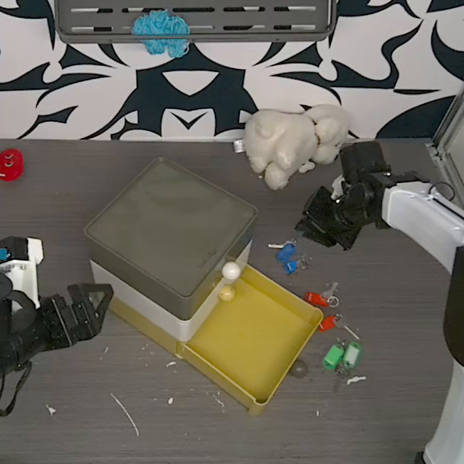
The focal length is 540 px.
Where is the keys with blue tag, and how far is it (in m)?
(285, 251), 1.049 m
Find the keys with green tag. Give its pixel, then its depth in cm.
(335, 353), 91.4 cm
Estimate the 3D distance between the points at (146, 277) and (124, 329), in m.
0.218
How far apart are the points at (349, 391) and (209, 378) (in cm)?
23.0
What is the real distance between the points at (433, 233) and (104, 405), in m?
0.554
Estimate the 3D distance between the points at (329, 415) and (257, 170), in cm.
51.3
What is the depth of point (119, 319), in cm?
95.2
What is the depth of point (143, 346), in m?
0.922
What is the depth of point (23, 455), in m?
0.824
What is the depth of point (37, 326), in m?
0.635
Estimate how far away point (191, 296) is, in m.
0.745
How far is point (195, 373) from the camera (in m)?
0.893
